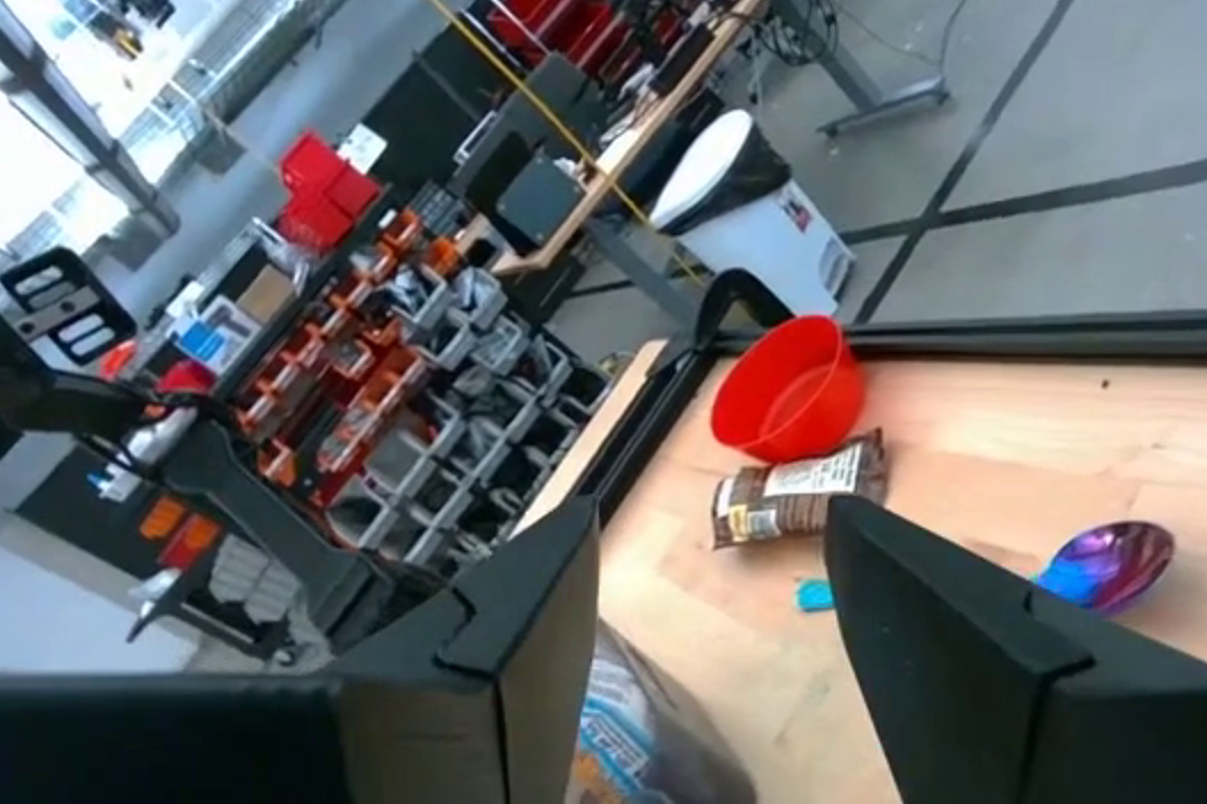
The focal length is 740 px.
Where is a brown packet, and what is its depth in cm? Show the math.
Position in the image: (769, 503)
Edge pixels: (713, 520), (886, 469)
Apparent span = √((886 − 713)² + (520 − 469)²) = 180 px
True span ≈ 12.1 cm
Distance = focal length × true span ÷ apparent span = 740 × 12.1 ÷ 180 = 49.7 cm
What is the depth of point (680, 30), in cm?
265.4
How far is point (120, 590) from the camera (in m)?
4.215
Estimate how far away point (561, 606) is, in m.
0.077
